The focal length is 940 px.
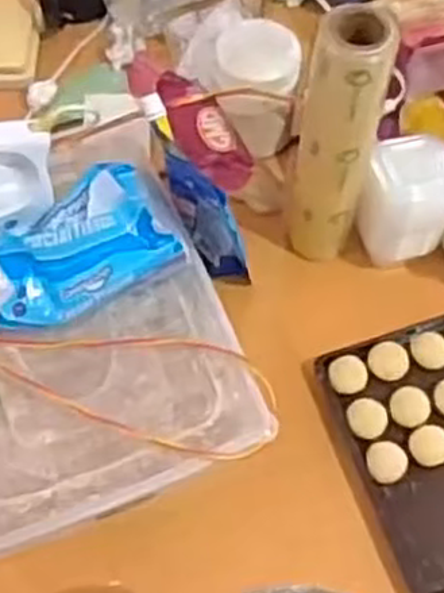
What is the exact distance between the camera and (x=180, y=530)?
0.859 m

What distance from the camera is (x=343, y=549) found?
83.7 centimetres

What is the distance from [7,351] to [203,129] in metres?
0.269

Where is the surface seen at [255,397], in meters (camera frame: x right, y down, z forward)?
(0.030, 0.088, 0.828)

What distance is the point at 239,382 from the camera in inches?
33.23

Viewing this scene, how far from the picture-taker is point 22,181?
851 millimetres

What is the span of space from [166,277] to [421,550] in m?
0.340

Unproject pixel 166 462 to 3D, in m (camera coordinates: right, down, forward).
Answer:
(-0.046, 0.139, 0.806)

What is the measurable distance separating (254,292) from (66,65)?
1.217 feet

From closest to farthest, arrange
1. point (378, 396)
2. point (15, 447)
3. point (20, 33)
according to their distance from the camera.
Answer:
1. point (15, 447)
2. point (378, 396)
3. point (20, 33)

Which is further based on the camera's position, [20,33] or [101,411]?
[20,33]

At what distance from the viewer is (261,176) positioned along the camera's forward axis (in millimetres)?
1015

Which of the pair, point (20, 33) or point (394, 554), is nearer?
point (394, 554)

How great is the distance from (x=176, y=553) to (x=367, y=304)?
297 mm

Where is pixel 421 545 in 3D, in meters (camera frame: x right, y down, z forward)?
(0.178, 0.221, 0.854)

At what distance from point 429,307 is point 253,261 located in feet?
0.601

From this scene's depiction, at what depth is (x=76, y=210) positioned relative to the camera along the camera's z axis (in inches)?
33.87

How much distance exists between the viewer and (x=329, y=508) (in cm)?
84.9

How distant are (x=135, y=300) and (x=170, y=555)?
0.760 ft

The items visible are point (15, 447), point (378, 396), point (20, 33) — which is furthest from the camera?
point (20, 33)

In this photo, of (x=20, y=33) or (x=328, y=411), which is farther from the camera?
(x=20, y=33)

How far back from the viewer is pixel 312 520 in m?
0.849

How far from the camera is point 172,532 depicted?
858 millimetres
